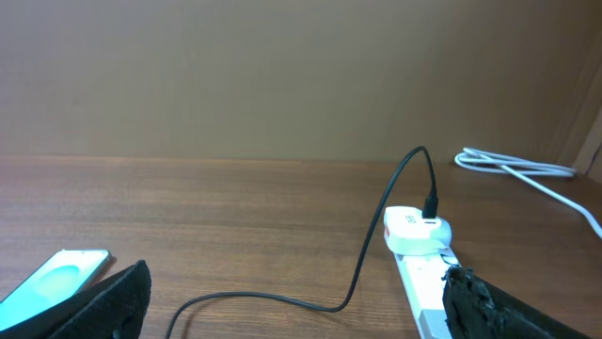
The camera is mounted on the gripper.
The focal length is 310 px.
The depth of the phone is 0.343 meters.
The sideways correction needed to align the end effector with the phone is 0.258 meters left.
